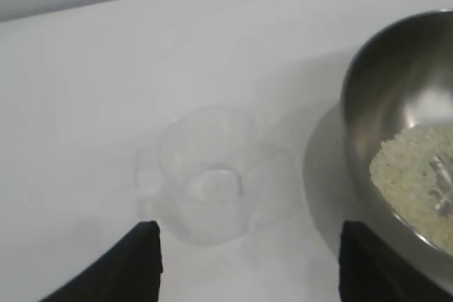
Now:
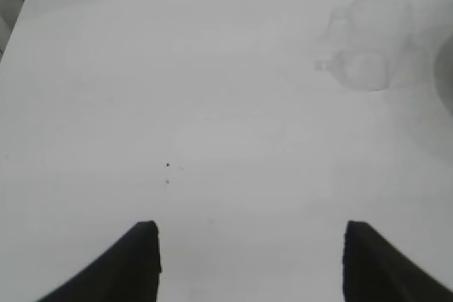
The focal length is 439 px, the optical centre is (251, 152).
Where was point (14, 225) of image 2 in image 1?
out of view
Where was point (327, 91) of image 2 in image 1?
hidden
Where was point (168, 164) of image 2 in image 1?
out of view
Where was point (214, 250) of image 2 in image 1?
out of view
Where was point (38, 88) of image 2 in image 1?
out of view
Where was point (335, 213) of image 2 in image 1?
out of view
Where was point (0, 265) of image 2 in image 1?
out of view
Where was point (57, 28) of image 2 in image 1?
out of view
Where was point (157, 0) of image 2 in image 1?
out of view
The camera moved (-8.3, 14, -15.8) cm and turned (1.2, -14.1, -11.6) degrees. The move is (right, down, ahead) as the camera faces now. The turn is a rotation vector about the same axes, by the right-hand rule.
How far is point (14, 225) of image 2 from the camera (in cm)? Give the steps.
Same point in image 1: out of view, so can't triangulate
Depth by eye: about 38.0 cm
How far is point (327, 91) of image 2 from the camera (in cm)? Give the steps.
Same point in image 1: hidden, so can't triangulate
Depth by eye: about 45.5 cm
